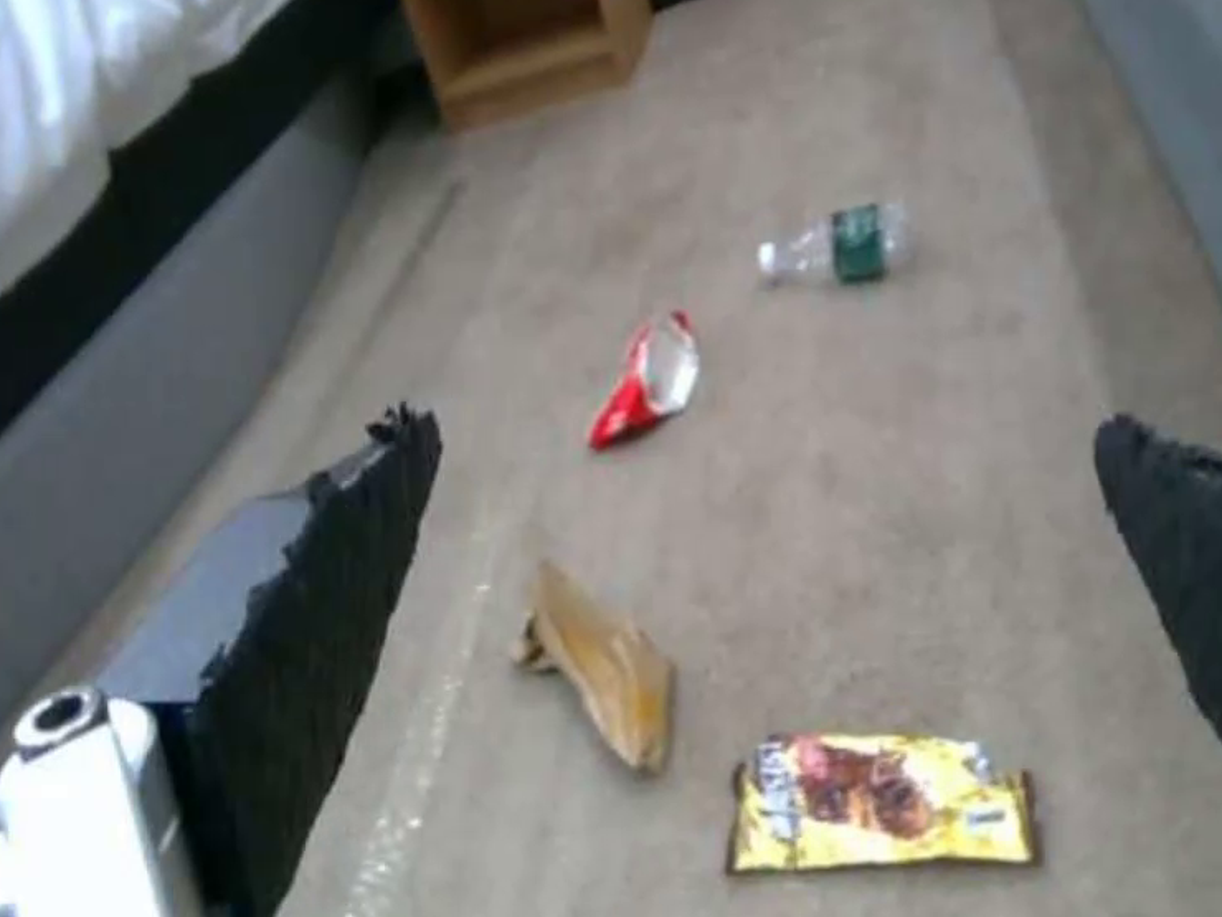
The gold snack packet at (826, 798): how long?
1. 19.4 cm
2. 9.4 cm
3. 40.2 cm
1
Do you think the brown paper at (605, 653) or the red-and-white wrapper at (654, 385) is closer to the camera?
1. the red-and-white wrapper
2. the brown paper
2
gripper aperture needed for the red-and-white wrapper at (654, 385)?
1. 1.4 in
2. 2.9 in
2
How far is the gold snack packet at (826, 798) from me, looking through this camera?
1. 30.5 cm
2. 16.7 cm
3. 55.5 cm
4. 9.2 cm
3
